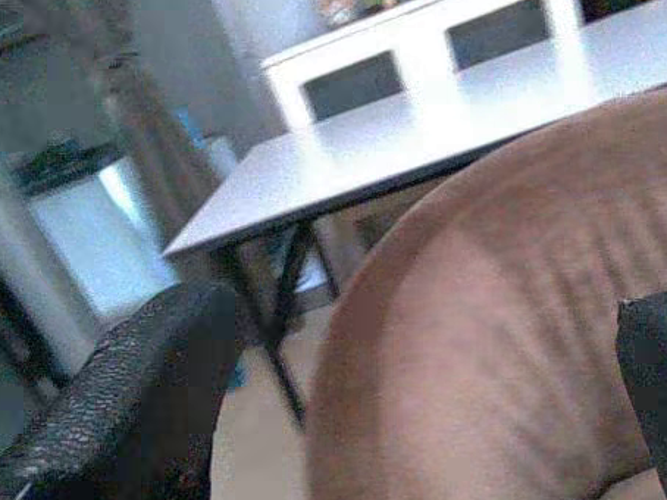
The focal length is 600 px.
the point at (541, 221) distance to camera (centimeters): 62.5
deeper object, the point at (124, 375) vs the point at (600, 399): point at (600, 399)
straight-line distance the point at (541, 221) to the point at (199, 337) (centimeters): 59.4
farther from camera (the point at (199, 337) vs the point at (586, 474)): point at (586, 474)
